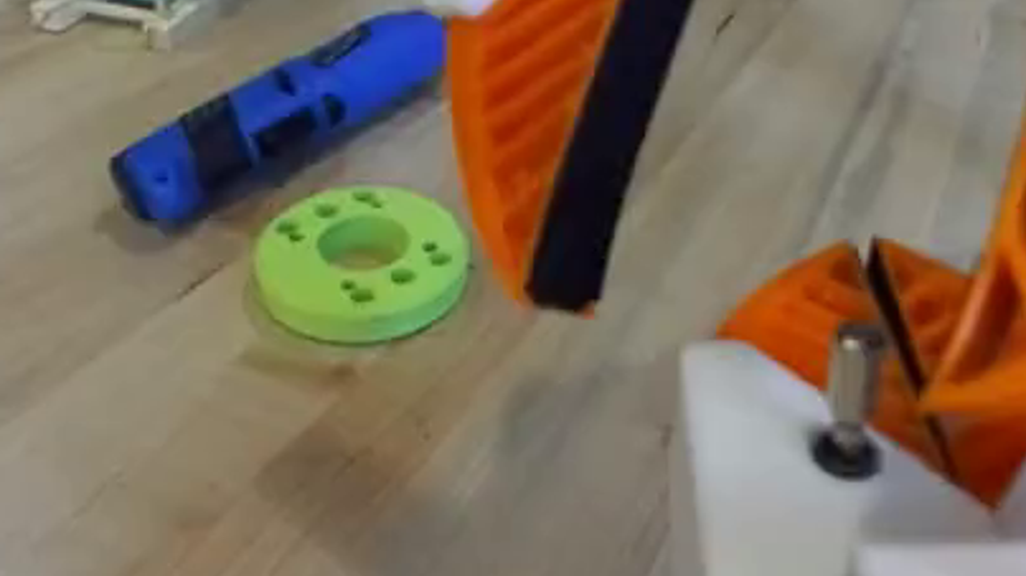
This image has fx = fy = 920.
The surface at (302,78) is 41 millimeters above the table.
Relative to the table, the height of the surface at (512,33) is 219 millimeters.
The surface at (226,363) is 0 millimeters above the table.
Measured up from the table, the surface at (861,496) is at 194 millimeters.
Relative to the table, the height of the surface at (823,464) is 193 millimeters.
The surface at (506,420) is 0 millimeters above the table.
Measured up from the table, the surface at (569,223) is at 194 millimeters.
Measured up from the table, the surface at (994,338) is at 211 millimeters.
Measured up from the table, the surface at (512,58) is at 216 millimeters.
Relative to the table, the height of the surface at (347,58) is 42 millimeters.
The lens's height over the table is 281 millimeters.
